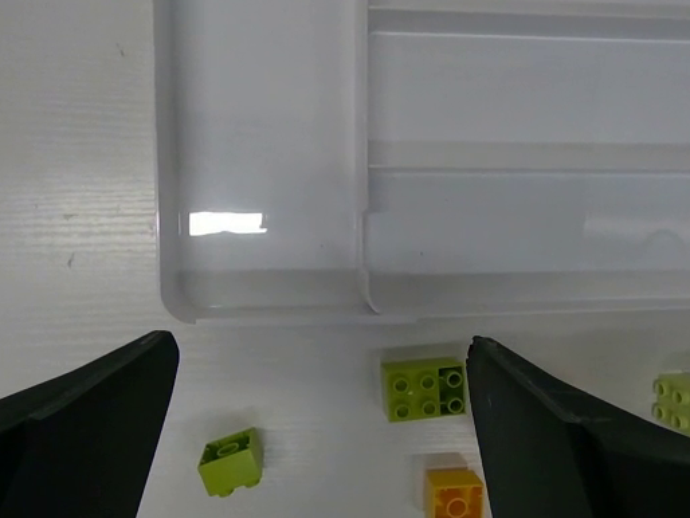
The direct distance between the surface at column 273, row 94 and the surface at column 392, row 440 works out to 221 mm.
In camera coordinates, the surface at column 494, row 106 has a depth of 315 mm.
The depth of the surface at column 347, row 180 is 310 mm.
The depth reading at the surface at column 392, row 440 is 327 mm.
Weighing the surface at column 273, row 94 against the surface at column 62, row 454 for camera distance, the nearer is the surface at column 62, row 454.
